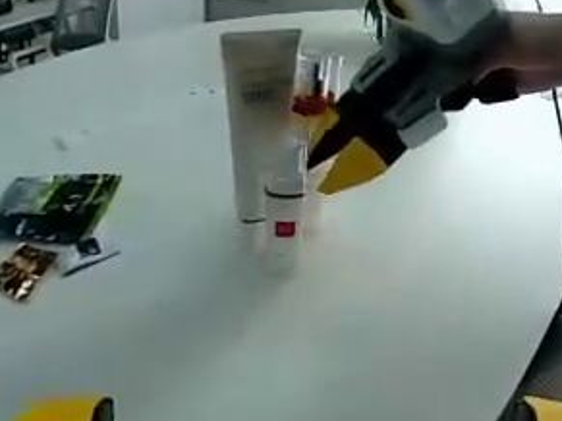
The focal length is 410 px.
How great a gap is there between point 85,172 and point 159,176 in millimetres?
101

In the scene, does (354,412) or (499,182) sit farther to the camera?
(499,182)

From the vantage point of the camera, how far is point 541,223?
0.406 m

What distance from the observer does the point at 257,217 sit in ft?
1.115

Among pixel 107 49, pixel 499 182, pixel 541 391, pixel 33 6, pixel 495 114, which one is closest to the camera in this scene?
pixel 541 391

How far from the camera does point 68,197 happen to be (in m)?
0.413

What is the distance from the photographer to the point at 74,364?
25.6 cm

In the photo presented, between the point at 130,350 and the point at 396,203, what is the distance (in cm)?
30.1

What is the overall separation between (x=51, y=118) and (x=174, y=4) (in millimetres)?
2577

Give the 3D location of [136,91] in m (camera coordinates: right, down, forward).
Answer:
(-0.260, -0.211, 0.674)

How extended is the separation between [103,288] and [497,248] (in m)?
0.373

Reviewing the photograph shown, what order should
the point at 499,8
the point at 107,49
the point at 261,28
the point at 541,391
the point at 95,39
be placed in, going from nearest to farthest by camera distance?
the point at 499,8, the point at 541,391, the point at 107,49, the point at 261,28, the point at 95,39

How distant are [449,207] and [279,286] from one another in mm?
219

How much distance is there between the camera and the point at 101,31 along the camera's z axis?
6.028 feet

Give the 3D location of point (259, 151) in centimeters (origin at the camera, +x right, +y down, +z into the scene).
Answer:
(-1.6, -4.4, 30.3)

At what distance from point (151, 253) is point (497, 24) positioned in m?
0.331

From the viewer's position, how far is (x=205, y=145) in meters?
0.513

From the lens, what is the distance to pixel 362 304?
31.2 centimetres

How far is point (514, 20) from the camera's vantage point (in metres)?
0.222

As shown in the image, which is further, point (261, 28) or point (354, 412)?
point (261, 28)

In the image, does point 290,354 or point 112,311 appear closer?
point 290,354

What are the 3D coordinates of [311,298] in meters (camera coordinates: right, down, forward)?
(0.024, 0.070, 0.317)

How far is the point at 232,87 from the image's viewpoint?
0.273 metres
